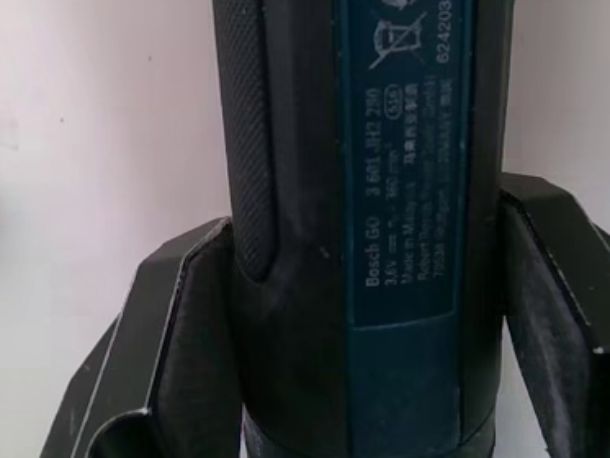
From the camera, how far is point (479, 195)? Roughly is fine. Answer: 7 centimetres
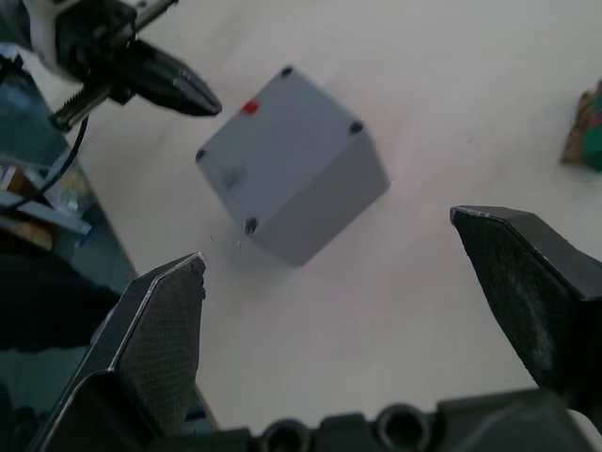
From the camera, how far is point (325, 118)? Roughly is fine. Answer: 18 centimetres
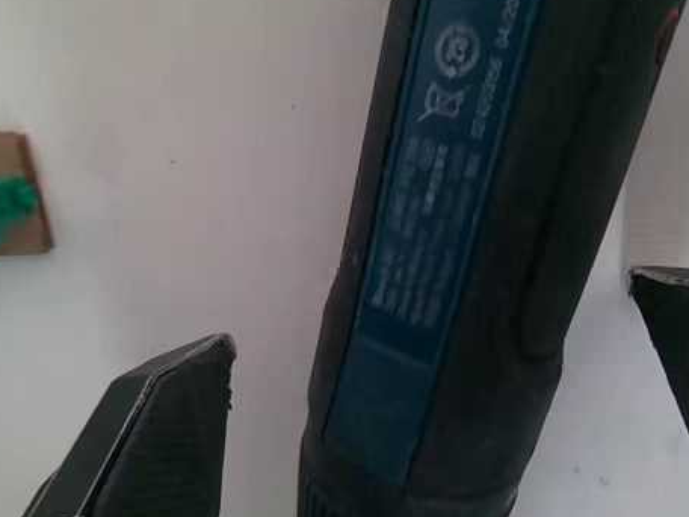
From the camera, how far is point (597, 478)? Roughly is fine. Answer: 8 centimetres
